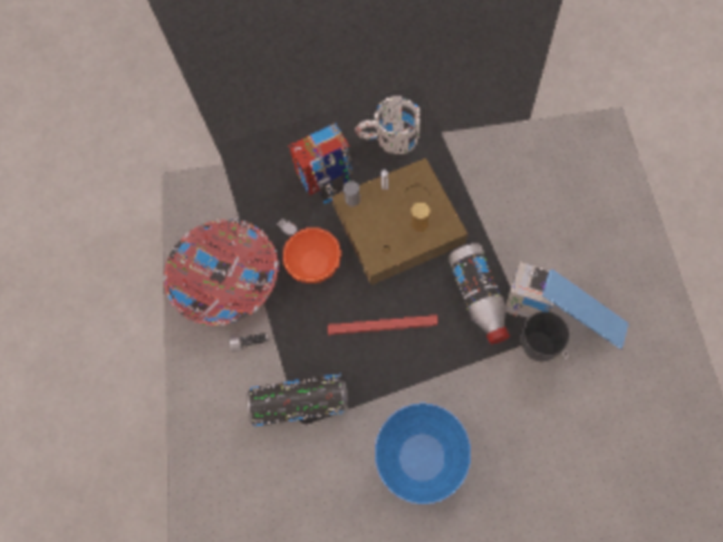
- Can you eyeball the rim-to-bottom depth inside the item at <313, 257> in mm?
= 36
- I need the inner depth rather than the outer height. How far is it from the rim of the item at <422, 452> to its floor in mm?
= 53
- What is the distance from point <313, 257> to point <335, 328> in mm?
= 123
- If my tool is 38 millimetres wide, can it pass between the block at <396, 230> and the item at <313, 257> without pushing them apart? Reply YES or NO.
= NO.
